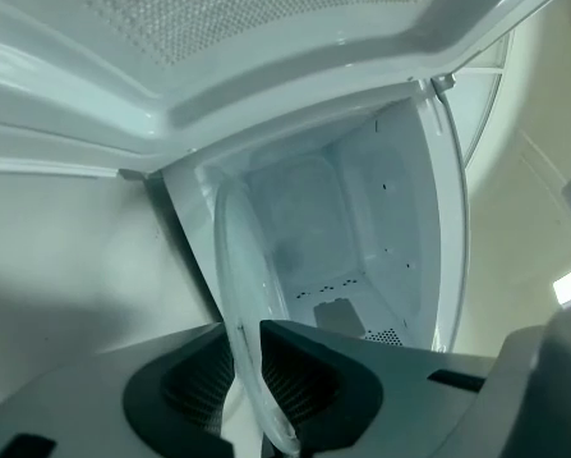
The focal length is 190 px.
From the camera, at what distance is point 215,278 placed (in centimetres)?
15.8

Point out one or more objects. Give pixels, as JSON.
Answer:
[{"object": "plate", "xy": [238, 266]}]

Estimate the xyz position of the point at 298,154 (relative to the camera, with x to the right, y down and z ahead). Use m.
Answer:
(0.027, -0.142, 0.360)

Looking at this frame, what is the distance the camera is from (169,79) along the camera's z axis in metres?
0.06

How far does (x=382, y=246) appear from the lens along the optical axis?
0.31 meters

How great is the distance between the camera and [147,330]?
0.335 feet

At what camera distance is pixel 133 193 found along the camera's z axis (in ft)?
0.40

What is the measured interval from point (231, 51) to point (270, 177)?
321 millimetres

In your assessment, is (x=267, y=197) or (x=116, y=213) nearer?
(x=116, y=213)

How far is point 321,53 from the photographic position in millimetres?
76

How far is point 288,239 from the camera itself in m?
0.41

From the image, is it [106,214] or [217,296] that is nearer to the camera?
[106,214]

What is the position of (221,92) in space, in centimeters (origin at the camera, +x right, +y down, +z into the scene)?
(-2.8, -6.6, 7.9)

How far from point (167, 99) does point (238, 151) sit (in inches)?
2.64

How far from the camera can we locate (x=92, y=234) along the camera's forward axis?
0.263 ft

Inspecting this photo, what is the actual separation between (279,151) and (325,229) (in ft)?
0.61

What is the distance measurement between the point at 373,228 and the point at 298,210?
148 millimetres

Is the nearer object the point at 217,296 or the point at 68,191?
the point at 68,191
